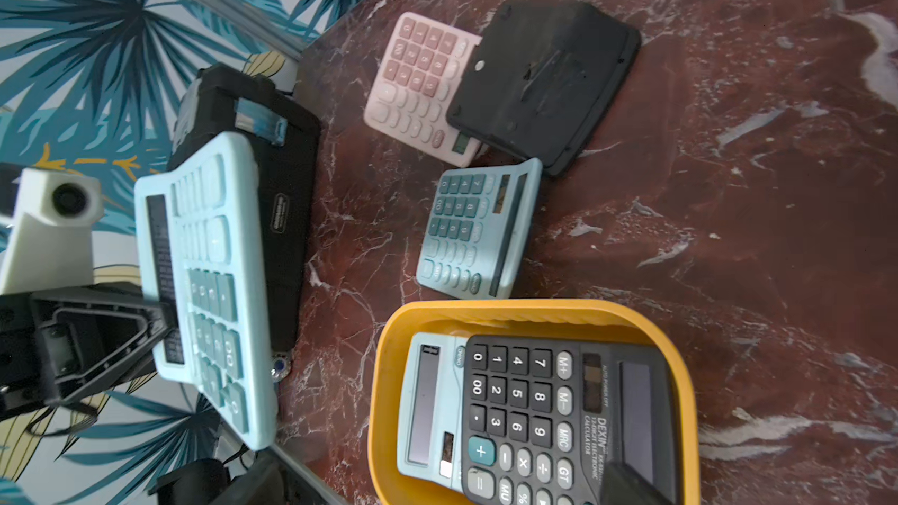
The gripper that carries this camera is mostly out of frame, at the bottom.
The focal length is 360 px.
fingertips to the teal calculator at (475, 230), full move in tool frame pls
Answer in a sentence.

The TCP reaches the teal calculator at (475, 230) after a tool-frame translation of 3.2 cm right, 2.3 cm down and 25.4 cm forward.

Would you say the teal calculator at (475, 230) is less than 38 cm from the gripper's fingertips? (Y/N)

Y.

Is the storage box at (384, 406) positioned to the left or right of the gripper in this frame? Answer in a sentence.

With the gripper as reference, the storage box at (384, 406) sits to the left.

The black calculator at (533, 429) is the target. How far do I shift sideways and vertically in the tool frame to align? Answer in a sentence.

The alignment correction needed for the black calculator at (533, 429) in the gripper's frame is 6.5 cm right and 11.1 cm down.

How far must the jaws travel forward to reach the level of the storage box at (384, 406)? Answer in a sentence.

The fingertips would draw level with the storage box at (384, 406) after a forward move of 18.3 cm.

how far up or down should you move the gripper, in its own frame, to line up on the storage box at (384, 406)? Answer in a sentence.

The up/down offset of the storage box at (384, 406) from the tool axis, in the end effector's frame, is 15.8 cm down.

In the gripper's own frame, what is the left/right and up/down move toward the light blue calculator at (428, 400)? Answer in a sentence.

Aligning the claw with the light blue calculator at (428, 400) in the tool frame takes 1.1 cm left and 14.6 cm down.

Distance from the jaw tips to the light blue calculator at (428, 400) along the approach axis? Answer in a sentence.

Ignoring sideways offset, the light blue calculator at (428, 400) is ahead of the fingertips along the approach axis by 17.8 cm.

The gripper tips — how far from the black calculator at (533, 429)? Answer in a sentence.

The Euclidean distance from the gripper fingertips to the black calculator at (533, 429) is 17.4 cm.

